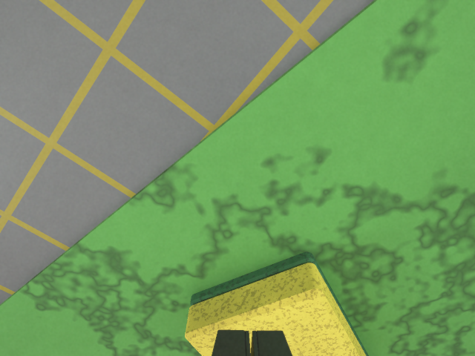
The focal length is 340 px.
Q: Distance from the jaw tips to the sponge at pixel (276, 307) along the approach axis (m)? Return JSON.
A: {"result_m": 0.021}
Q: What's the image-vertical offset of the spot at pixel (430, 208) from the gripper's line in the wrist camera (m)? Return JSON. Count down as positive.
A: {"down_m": -0.035}
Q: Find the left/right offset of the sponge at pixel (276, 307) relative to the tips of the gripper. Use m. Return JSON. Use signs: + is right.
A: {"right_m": 0.012}
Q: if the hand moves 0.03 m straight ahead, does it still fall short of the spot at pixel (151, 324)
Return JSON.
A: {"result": true}
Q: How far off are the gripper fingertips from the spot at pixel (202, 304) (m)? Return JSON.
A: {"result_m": 0.046}
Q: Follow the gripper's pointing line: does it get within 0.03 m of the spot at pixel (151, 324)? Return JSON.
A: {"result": false}
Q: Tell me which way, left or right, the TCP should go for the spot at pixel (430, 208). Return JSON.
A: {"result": "right"}
